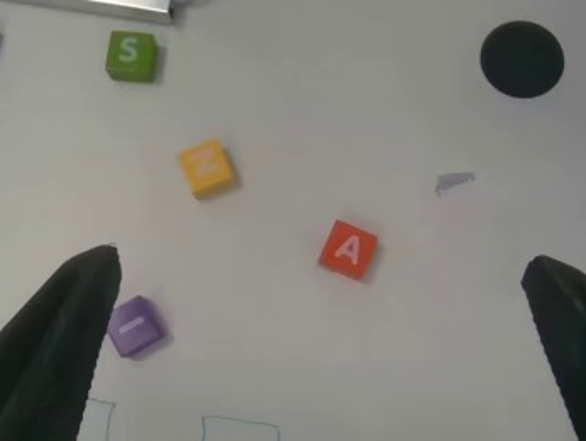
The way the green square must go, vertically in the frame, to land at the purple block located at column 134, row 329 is down.
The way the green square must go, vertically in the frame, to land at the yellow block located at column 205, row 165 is down.
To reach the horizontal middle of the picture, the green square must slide right.
